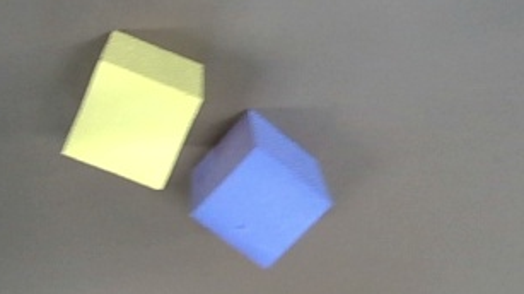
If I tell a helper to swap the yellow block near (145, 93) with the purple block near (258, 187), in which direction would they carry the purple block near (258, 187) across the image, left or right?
left
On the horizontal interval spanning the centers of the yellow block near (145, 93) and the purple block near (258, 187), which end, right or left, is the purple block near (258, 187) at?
right
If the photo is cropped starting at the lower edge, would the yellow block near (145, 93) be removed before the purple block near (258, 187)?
no
